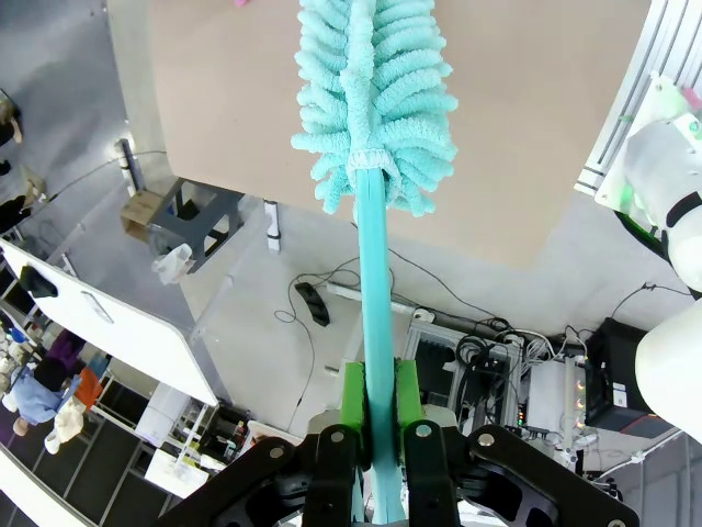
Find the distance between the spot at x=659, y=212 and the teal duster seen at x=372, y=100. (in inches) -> 19
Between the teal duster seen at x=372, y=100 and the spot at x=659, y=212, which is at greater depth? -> spot at x=659, y=212
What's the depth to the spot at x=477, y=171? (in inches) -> 18
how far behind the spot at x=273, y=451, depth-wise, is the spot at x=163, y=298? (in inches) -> 113
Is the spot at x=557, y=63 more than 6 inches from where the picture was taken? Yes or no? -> Yes
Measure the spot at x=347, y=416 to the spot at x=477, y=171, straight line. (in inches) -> 16
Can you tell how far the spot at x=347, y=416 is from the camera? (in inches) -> 5
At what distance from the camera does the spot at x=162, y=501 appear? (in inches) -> 222
